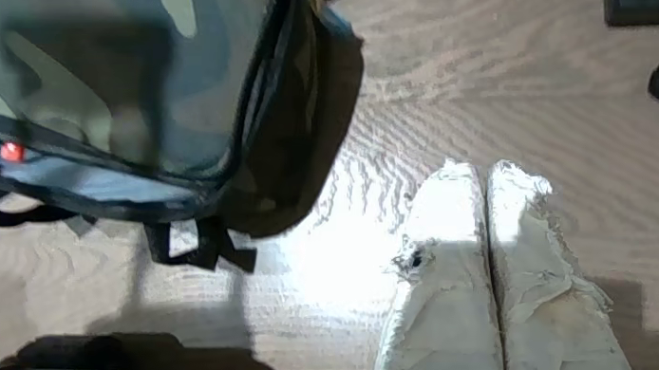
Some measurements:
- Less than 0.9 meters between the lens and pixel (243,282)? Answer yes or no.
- yes
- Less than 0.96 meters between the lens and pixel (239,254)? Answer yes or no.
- yes
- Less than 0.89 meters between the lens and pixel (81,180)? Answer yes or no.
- yes
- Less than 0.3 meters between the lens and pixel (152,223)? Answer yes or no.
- no
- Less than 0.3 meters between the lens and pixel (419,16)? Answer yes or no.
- no
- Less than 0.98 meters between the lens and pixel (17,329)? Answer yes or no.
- yes
